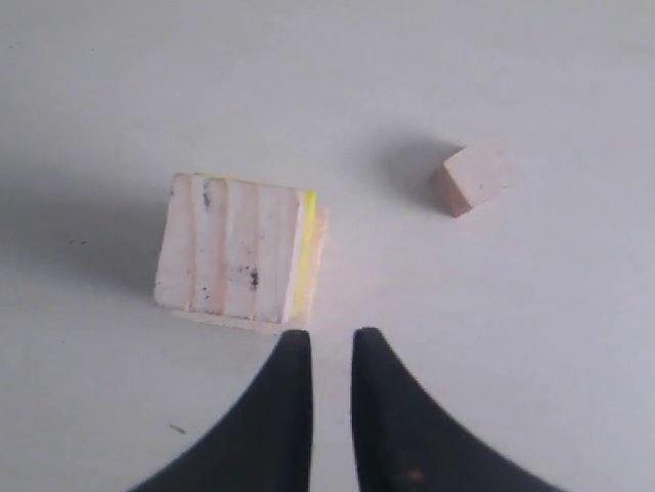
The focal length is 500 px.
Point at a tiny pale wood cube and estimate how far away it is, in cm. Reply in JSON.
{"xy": [478, 171], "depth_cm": 34.9}
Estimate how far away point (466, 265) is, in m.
0.380
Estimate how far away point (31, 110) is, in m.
0.390
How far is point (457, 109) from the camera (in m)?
0.398
